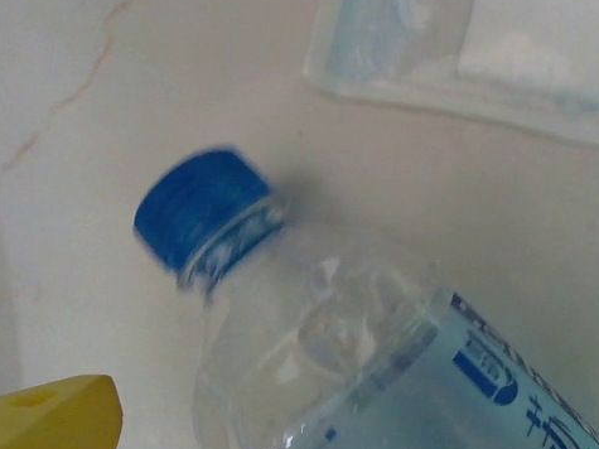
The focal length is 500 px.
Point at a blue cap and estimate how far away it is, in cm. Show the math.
Location: (188, 211)
Edge pixels: (155, 255), (256, 172)
Size in pixels = sqrt((256 - 155)^2 + (255 - 172)^2) = 131 px
True size ≈ 3.1 cm
Depth = focal length * true size / size in pixels = 500 * 3.1 / 131 = 11.8 cm
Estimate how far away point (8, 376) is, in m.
0.173
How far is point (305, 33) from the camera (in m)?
0.144
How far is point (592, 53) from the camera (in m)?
0.122
